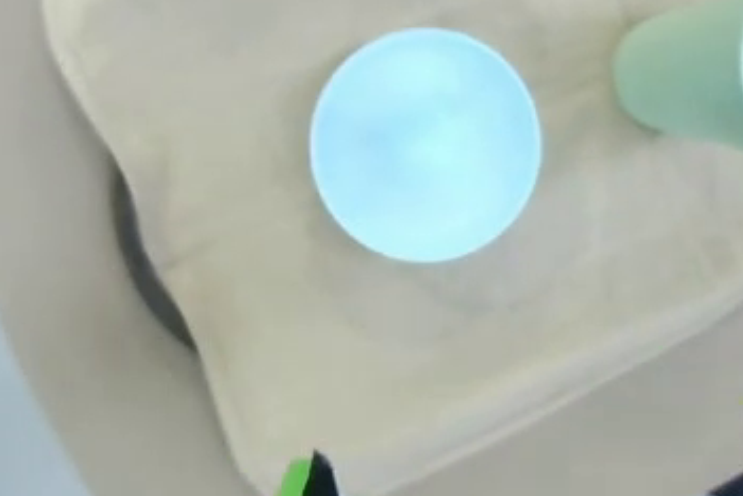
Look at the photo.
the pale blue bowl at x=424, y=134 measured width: 116 mm
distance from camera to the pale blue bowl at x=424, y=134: 388 mm
